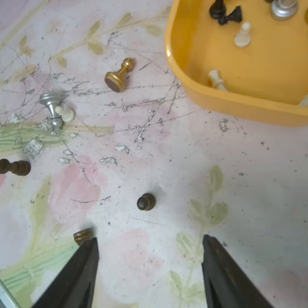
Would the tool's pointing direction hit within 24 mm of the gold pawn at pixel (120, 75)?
No.
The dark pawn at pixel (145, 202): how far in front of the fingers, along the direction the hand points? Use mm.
73 mm.
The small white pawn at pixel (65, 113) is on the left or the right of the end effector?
Left.
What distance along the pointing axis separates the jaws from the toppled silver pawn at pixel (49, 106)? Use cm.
16.4 cm.
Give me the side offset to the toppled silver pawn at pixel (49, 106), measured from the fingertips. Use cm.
11.8 cm left.
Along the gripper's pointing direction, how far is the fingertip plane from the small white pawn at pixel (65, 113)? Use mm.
162 mm.
